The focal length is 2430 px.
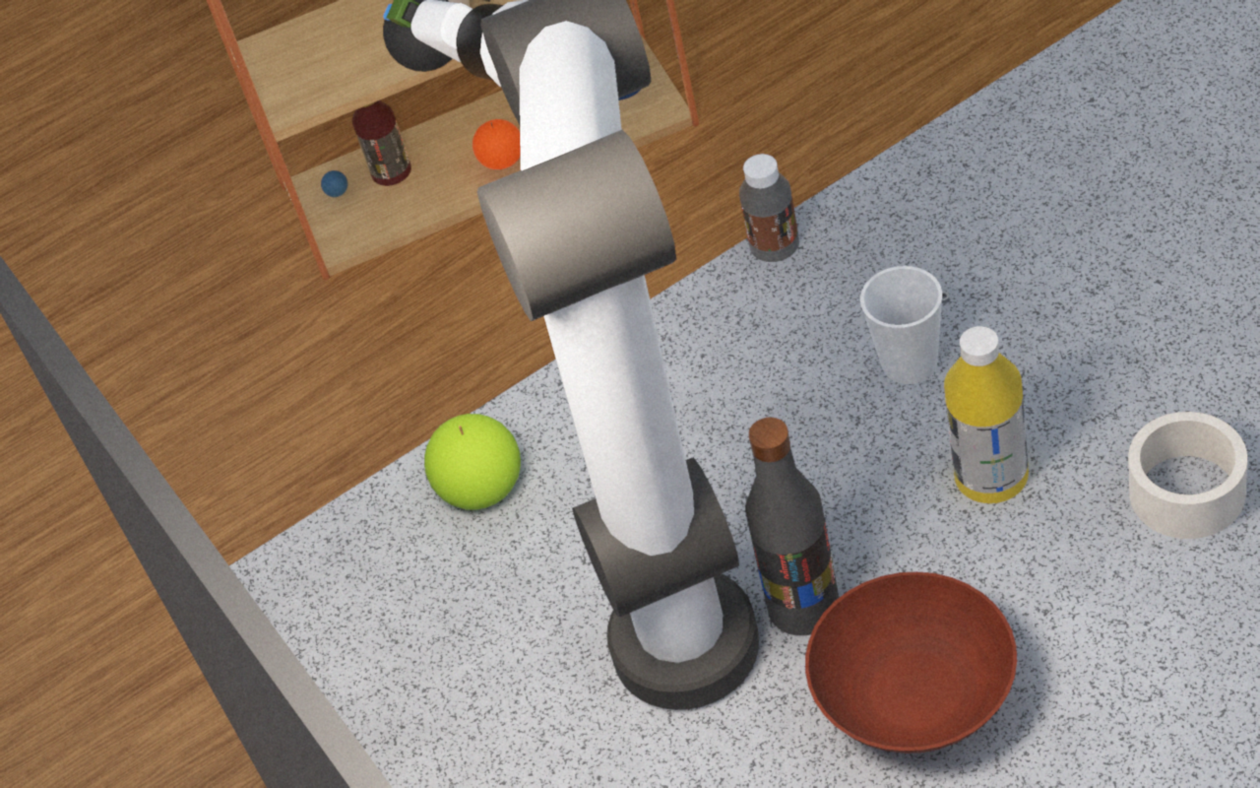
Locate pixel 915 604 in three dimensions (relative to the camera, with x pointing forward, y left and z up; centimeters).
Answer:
(195.1, -23.0, -16.9)

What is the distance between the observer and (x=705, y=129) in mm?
3579

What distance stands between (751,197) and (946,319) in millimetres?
207

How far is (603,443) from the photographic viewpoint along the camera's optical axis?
67.36 inches

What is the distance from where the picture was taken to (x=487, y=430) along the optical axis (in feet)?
6.827

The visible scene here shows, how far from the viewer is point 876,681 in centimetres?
193.8

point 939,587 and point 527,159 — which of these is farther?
point 939,587

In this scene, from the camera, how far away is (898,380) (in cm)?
212.8

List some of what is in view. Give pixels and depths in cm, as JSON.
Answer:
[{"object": "bottle", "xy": [787, 534], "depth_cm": 187.5}, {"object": "bowl", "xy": [911, 662], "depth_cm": 194.3}]

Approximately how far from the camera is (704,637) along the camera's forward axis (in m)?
1.932

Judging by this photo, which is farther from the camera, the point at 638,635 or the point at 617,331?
the point at 638,635

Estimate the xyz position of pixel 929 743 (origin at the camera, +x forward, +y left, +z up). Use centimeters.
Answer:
(188.1, -23.2, -27.0)

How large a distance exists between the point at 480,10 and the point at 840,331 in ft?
1.563

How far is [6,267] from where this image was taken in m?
1.783

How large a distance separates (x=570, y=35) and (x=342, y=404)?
5.434 ft

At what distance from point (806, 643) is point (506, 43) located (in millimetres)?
551

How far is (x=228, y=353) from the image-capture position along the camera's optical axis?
3458 mm

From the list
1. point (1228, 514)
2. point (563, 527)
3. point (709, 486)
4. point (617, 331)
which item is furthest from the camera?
point (563, 527)
